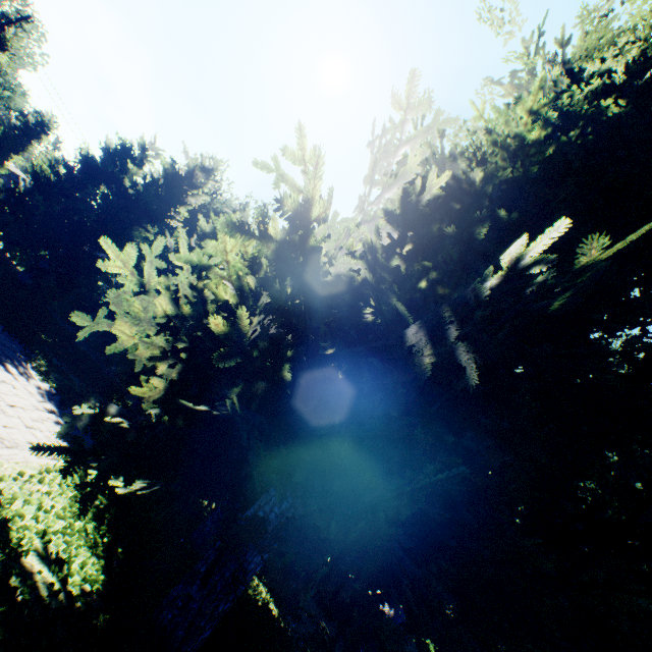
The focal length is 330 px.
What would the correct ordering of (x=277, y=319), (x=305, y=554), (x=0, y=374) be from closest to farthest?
(x=305, y=554)
(x=277, y=319)
(x=0, y=374)

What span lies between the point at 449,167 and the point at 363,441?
19.5ft

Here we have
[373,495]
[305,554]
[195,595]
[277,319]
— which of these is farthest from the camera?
[195,595]

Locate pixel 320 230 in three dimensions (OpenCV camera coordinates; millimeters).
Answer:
(-78, -1326, 4539)

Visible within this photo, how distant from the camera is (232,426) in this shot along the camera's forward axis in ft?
19.2

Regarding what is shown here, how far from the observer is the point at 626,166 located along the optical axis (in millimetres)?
8117

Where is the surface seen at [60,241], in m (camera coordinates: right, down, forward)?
(-14.82, -4.69, 18.20)

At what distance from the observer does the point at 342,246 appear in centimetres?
646

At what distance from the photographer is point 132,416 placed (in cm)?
479

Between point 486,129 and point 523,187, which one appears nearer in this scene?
point 523,187

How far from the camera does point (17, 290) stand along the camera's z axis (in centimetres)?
1584

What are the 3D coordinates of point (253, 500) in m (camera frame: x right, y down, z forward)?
(-1.60, 3.83, 7.14)

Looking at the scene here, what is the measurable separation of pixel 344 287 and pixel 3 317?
506 inches

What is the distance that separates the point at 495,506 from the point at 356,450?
317 cm

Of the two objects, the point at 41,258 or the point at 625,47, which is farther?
the point at 41,258

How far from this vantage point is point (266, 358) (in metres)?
4.26

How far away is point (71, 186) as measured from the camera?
20953 millimetres

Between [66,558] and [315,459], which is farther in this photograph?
[66,558]

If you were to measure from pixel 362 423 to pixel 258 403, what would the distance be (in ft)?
5.01

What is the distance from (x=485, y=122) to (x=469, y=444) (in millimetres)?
11587

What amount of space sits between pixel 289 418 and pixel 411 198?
4.35 m

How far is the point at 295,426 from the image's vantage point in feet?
16.0

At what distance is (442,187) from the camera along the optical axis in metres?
7.55
